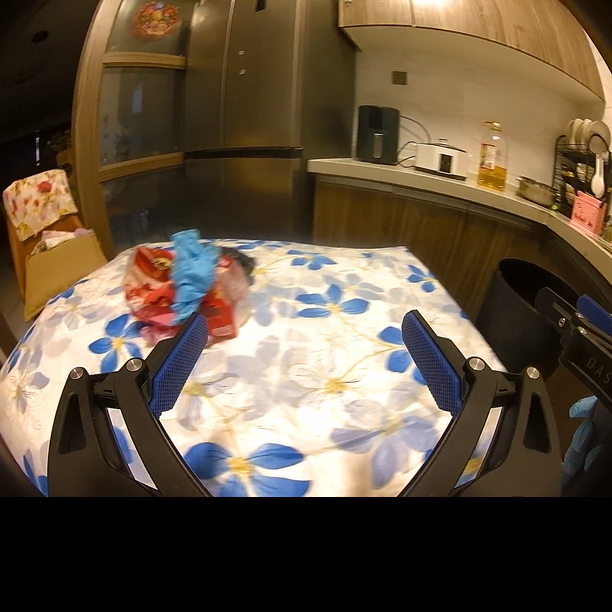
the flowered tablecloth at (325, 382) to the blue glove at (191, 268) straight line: 0.18 meters
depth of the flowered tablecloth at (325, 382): 0.21 meters
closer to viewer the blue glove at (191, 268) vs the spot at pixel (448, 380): the spot at pixel (448, 380)
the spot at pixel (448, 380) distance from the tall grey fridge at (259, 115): 0.95 meters
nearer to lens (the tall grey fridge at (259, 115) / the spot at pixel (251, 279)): the spot at pixel (251, 279)
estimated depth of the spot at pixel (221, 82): 0.81 meters
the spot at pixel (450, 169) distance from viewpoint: 0.85 meters
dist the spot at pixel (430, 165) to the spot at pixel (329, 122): 0.50 meters
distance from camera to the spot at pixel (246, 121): 0.83 meters
